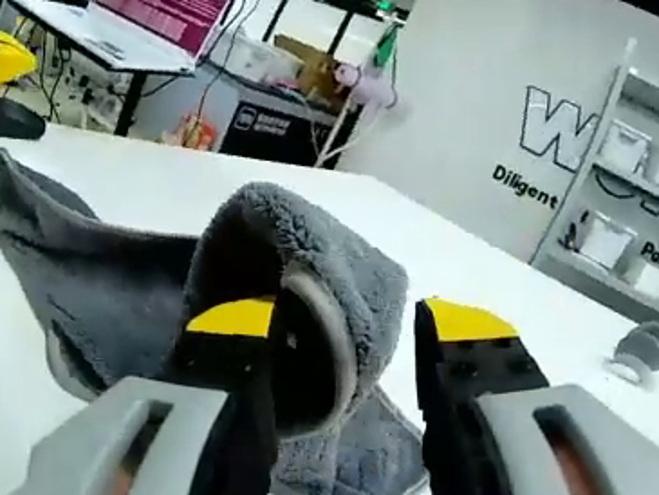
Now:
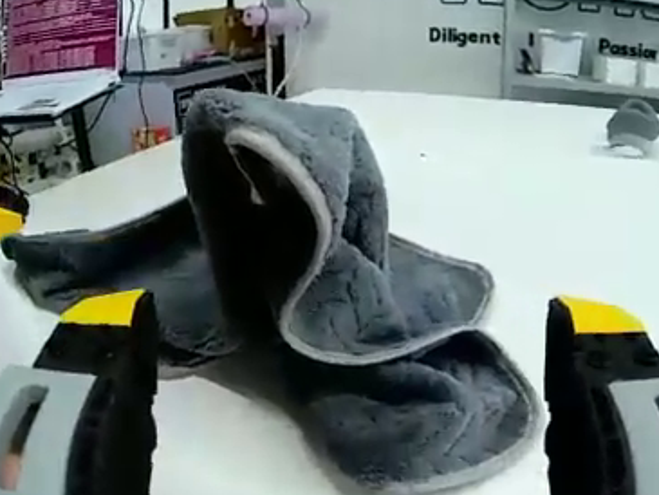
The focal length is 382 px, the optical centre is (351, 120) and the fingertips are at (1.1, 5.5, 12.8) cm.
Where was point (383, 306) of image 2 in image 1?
[322, 461]
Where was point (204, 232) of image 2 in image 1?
[192, 289]
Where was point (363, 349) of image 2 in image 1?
[278, 490]
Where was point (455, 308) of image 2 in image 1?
[388, 481]
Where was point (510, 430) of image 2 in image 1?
out of view
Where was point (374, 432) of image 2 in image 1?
out of view
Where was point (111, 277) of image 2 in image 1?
[72, 263]
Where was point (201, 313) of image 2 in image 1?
[137, 357]
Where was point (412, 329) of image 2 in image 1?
[335, 487]
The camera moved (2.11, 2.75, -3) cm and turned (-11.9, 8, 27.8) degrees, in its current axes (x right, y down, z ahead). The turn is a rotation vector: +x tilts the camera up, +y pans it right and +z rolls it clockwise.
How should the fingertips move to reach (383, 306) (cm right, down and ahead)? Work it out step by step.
Match in image 1: (322, 461)
Lens distortion: too large to triangulate
Estimated depth ≈ 19.6 cm
Right of the camera ≈ 1.8 cm
Down from the camera ≈ 10.4 cm
From the fingertips = (right, down, depth) - fingertips = (1.8, 10.4, 19.6) - (1.1, 5.5, 12.8) = (0.7, 4.9, 6.8) cm
Would closing now pinch that exact spot? no
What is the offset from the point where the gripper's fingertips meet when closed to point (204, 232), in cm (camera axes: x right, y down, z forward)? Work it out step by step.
Match in image 1: (192, 289)
Lens distortion: too large to triangulate
Estimated depth ≈ 18.0 cm
Right of the camera ≈ -7.5 cm
Down from the camera ≈ 5.7 cm
From the fingertips = (right, down, depth) - fingertips = (-7.5, 5.7, 18.0) - (1.1, 5.5, 12.8) = (-8.6, 0.2, 5.2) cm
Would closing now pinch that exact spot? no
